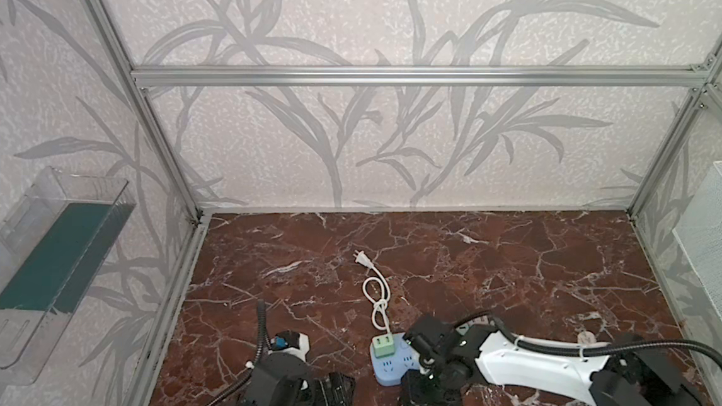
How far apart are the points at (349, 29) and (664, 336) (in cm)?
92.4
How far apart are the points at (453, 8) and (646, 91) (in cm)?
47.7
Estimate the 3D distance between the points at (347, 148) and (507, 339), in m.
0.69
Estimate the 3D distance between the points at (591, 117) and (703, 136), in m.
0.24
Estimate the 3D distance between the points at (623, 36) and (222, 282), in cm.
101.9
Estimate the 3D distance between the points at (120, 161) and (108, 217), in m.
0.31
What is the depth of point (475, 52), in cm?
95.6
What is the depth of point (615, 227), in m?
1.22
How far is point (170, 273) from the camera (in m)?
1.17
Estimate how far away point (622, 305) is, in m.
1.06
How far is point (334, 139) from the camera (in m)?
1.12
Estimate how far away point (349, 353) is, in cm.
97.7
